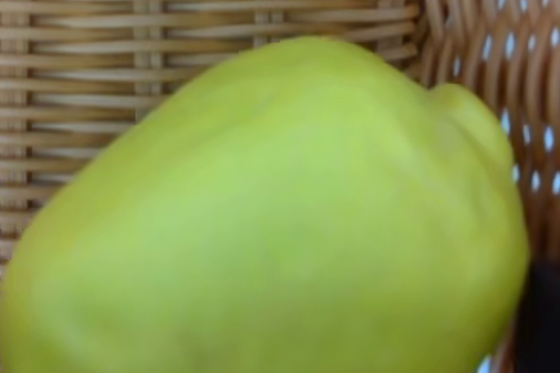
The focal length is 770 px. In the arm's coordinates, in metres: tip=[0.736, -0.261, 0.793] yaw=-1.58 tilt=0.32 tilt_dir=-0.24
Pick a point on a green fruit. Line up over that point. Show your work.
Green fruit: pixel (298, 243)
Where the gripper would land: (226, 309)
Error right in the picture ≈ 0.007 m
Error up in the picture ≈ 0.015 m
Picture right, in the arm's axes = (cos(yaw), sin(yaw)) = (cos(-1.58), sin(-1.58)) = (-0.009, -1.000)
Picture up, in the arm's axes = (-sin(yaw), cos(yaw)) = (1.000, -0.009)
Move = error right × picture right + error up × picture up = 0.007 × (-0.009, -1.000) + 0.015 × (1.000, -0.009) = (0.015, -0.007) m
Target = tip + move = (0.736, -0.261) + (0.015, -0.007) = (0.751, -0.268) m
Distance to move = √(0.015² + (-0.007)²) = 0.017 m
Lined up already (within 0.02 m)? 0.017 < 0.02, so yes
